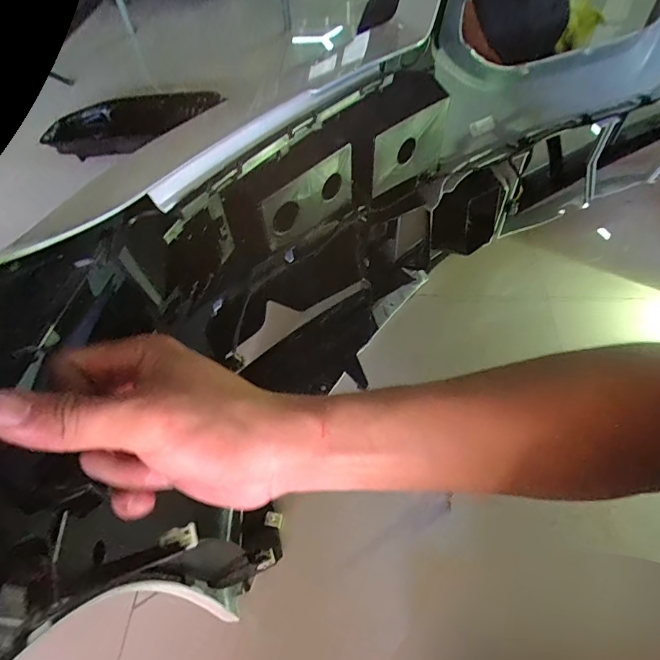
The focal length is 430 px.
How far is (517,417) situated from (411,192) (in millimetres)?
424

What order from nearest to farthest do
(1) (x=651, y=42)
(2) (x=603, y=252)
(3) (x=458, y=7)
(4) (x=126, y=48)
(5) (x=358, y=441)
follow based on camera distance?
(5) (x=358, y=441)
(3) (x=458, y=7)
(1) (x=651, y=42)
(2) (x=603, y=252)
(4) (x=126, y=48)

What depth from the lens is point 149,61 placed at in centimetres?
159.1

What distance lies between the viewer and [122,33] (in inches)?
59.84

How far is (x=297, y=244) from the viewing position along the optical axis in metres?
0.515

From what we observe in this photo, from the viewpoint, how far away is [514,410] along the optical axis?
0.232 metres

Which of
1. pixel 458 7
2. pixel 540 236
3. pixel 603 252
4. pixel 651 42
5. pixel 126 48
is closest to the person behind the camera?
pixel 458 7

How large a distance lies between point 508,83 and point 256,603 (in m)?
0.789

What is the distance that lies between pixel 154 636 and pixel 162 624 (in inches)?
0.54

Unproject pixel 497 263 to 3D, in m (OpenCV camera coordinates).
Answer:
(0.288, -0.114, 0.740)

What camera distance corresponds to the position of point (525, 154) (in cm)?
66.5

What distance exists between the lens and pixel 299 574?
53.4cm

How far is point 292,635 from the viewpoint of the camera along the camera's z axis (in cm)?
51.0

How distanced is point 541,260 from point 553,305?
98 mm

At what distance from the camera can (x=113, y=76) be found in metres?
1.644

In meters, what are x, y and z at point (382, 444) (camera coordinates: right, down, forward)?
(0.027, 0.058, 0.220)

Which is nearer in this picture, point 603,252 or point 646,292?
point 646,292

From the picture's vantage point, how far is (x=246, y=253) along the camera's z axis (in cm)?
44.9

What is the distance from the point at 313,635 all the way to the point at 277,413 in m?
0.433

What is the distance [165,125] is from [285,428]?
47.55 inches

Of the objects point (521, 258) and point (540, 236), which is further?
point (540, 236)

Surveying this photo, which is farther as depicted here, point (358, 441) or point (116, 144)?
point (116, 144)

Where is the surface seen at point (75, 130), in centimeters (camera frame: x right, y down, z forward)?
(-63.5, -49.9, 108.0)
